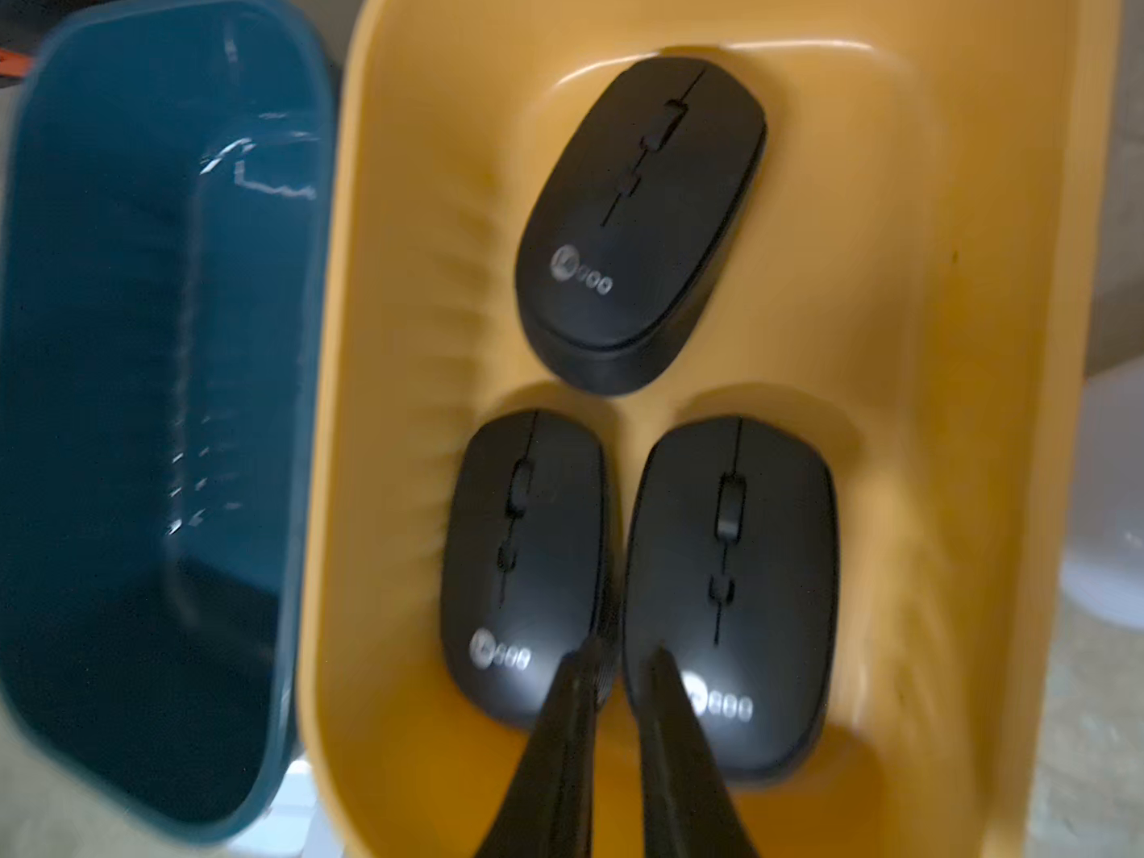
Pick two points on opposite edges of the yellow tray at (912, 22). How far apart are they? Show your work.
Physical span: about 16.4 cm
Edges: (324, 345), (1077, 398)
Span in pixels = sqrt((1077 - 324)^2 + (398 - 345)^2) = 755 px
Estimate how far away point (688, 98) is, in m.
0.156
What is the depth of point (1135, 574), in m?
0.123
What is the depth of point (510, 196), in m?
0.189
